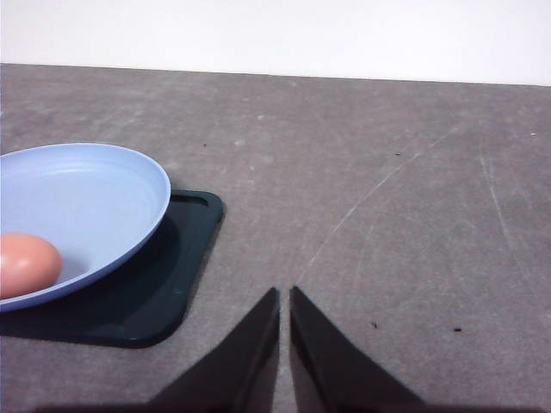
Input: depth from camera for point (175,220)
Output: approximately 33.4 cm
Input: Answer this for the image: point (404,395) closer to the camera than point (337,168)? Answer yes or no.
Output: yes
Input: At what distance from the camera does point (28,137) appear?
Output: approximately 47.0 cm
